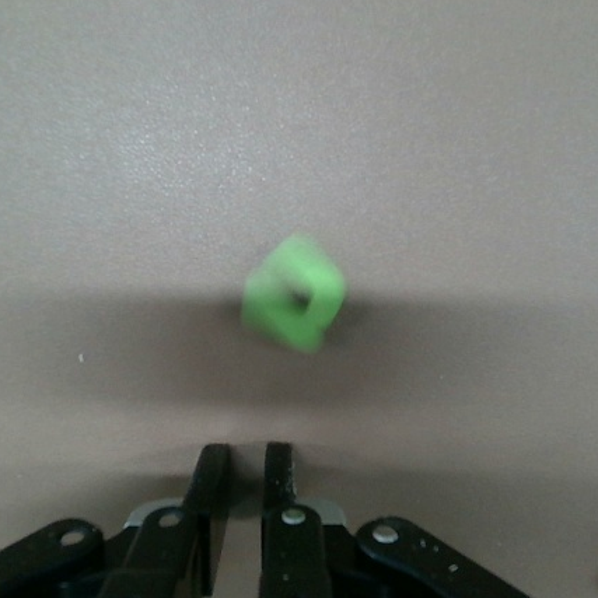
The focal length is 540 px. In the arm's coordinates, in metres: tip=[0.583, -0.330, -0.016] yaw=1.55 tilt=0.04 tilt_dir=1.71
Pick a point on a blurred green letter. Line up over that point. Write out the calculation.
Blurred green letter: pixel (293, 296)
Spot straight below the gripper: (246, 475)
Offset right in the image ≈ 0.015 m
Offset up in the image ≈ 0.055 m
Image right, in the arm's axes = (cos(yaw), sin(yaw)) = (cos(1.55), sin(1.55)) = (0.021, 1.000)
Image up, in the arm's axes = (-sin(yaw), cos(yaw)) = (-1.000, 0.021)
Move = offset right * image right + offset up * image up = 0.015 * (0.021, 1.000) + 0.055 * (-1.000, 0.021) = (-0.055, 0.016) m
Goal = tip + move = (0.583, -0.330) + (-0.055, 0.016) = (0.528, -0.314) m
Length of the move = sqrt((-0.055)^2 + 0.016^2) = 0.057 m
Already lined up (within 0.02 m)? 0.057 >= 0.02, so no
